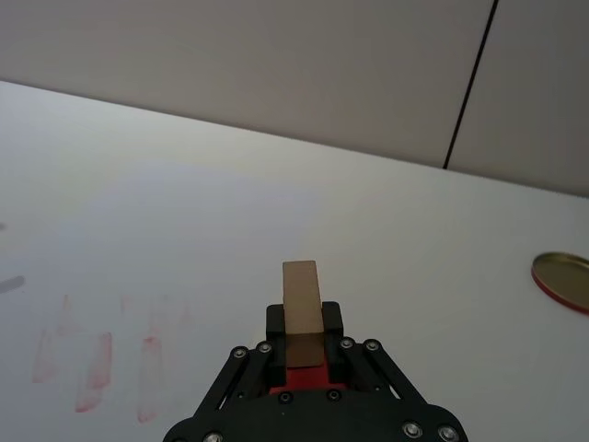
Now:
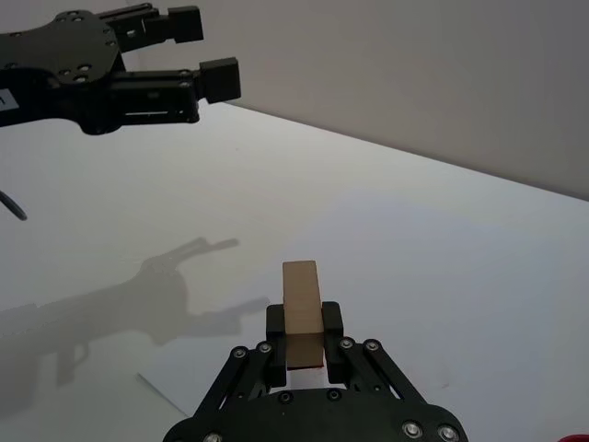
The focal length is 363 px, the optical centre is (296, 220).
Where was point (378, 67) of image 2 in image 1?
[174, 37]
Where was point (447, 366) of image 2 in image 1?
[198, 298]
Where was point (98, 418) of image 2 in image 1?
out of view
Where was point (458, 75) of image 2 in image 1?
[244, 40]
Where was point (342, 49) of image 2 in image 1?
[136, 19]
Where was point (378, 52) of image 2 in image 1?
[170, 21]
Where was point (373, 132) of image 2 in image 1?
[186, 103]
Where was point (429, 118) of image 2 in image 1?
[230, 84]
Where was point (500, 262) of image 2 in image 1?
[275, 204]
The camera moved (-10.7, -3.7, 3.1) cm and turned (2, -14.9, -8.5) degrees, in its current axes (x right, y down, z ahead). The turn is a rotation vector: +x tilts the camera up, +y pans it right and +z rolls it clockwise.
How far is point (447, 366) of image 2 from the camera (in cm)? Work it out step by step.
In image 1: (198, 298)
Lens distortion: small
With the camera's turn undone = (198, 298) rotated by (-2, 14.9, 8.5) degrees = (283, 300)
Disparity in x = 283 − 447 = -164 px
Pixels from centre = 283 − 296 = -13 px
Depth = (focal length × move right − pixels from centre × move ahead) / disparity = (363 × (-10.7) − (-13) × 3.1) / (-164) = (-3884.1 − (-40.3)) / (-164) = -3843.8 / (-164) = 23.4 cm
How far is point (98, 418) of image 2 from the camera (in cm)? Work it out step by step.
In image 1: out of view, so can't triangulate
Depth ≈ 21.8 cm
